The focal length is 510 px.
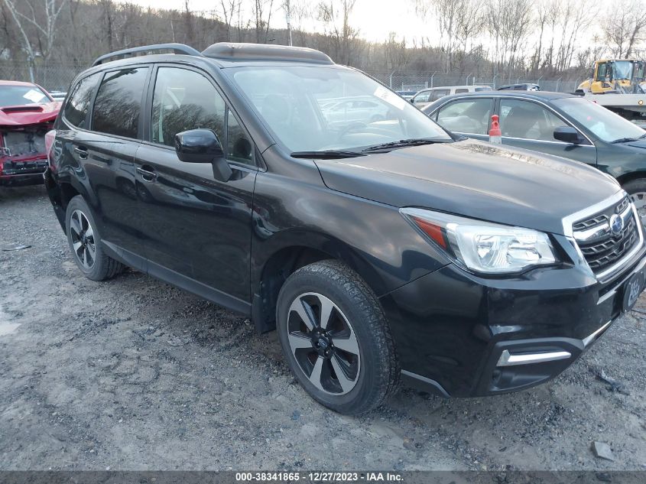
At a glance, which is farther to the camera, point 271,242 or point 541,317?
point 271,242

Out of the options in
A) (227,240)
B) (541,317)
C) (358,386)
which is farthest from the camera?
(227,240)

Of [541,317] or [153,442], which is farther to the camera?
[153,442]

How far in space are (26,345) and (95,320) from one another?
50 cm

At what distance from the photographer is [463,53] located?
167ft

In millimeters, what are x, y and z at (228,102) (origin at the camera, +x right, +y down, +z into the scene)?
(-549, -805, 2953)

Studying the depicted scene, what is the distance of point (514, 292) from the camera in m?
2.05

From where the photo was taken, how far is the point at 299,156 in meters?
2.72

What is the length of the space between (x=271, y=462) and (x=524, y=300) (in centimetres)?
136

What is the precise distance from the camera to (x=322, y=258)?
106 inches

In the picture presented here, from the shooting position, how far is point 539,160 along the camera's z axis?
9.93 ft

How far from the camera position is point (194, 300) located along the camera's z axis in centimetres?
420

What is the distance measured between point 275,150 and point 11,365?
7.27ft

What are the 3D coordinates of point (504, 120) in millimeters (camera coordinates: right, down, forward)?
(2282, -1531, 6426)

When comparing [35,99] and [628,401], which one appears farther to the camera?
[35,99]

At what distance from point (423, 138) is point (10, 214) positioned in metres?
6.57

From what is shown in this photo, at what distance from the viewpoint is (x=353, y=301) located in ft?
7.81

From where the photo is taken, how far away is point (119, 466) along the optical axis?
236 centimetres

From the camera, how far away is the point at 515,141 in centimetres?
623

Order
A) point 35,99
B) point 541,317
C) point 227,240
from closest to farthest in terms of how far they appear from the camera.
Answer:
point 541,317 < point 227,240 < point 35,99

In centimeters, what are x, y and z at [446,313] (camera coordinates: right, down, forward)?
(51, 30, 212)

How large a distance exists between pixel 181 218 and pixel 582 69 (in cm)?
6073

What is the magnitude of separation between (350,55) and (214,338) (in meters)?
45.6
